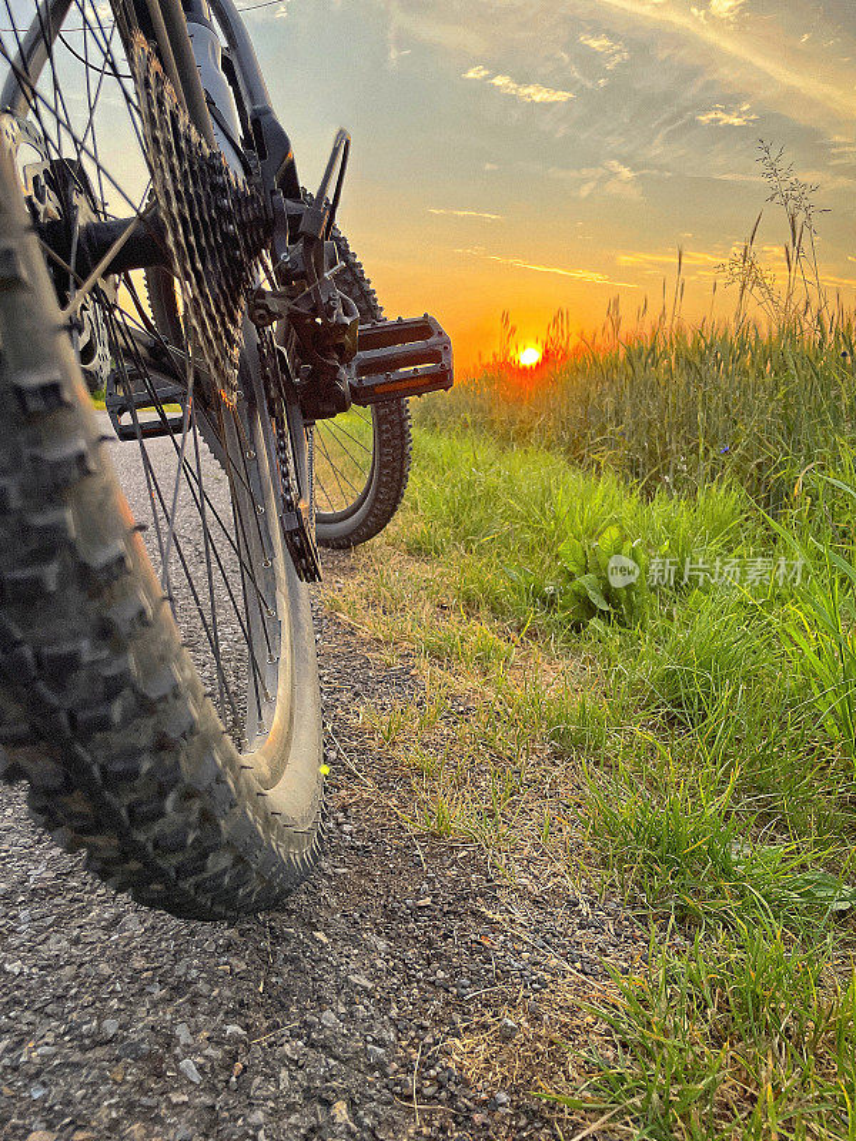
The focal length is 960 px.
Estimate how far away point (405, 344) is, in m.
0.915
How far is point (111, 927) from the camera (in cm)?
57.8
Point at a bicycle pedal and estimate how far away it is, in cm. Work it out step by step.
Pixel: (401, 360)
Edge pixels: (351, 380), (451, 343)
Apparent span = √((451 - 351)² + (380 - 343)²) = 107 px
Actual span ≈ 10.0 cm
Depth = focal length · actual span / apparent span = 960 · 10.0 / 107 = 89.7 cm
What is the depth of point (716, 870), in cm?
60.0
